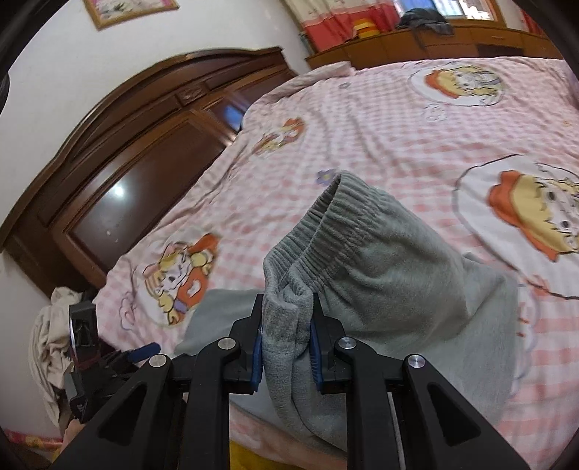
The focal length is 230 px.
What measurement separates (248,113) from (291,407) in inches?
44.17

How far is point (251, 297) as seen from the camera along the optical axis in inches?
12.07

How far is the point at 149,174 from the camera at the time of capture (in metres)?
0.66

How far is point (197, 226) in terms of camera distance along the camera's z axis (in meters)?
0.54

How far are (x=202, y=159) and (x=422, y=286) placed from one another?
85.4 cm

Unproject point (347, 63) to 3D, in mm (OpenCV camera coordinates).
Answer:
(268, -797, 811)

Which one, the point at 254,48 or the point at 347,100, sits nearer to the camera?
the point at 347,100

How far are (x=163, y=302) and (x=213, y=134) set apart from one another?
72.3 centimetres

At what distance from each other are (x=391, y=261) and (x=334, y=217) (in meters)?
0.04

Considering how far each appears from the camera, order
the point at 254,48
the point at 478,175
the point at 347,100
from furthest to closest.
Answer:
1. the point at 254,48
2. the point at 347,100
3. the point at 478,175

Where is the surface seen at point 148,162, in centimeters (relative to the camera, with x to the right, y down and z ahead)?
(-50.0, -26.3, 67.0)

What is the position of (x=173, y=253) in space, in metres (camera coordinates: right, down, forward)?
(-0.289, 0.044, 0.514)

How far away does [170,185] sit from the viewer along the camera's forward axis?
2.276 feet

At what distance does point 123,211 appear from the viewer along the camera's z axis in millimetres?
581

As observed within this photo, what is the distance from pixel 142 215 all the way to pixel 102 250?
17.5cm

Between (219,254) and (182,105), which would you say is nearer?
(219,254)

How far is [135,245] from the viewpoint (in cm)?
54.1

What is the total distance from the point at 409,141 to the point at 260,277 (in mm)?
411

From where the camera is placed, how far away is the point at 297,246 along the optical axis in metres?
0.12

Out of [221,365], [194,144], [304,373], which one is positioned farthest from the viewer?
[194,144]

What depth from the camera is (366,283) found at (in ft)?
0.36

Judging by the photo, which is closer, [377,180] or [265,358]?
[265,358]

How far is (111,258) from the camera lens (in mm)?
526
